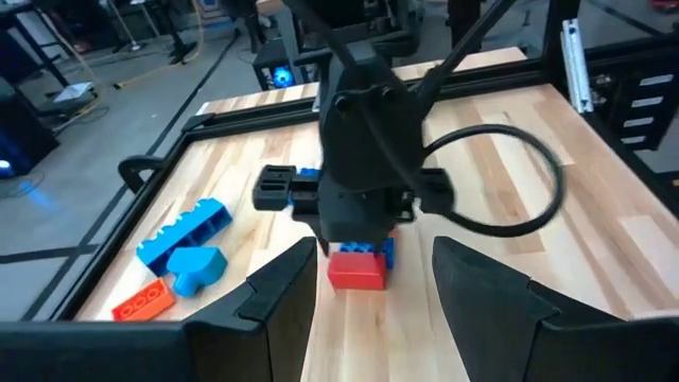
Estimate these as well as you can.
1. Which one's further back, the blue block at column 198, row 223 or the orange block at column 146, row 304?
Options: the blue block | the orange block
the blue block
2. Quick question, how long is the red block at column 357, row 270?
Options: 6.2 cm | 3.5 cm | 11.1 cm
6.2 cm
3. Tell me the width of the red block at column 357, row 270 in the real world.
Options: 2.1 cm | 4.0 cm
4.0 cm
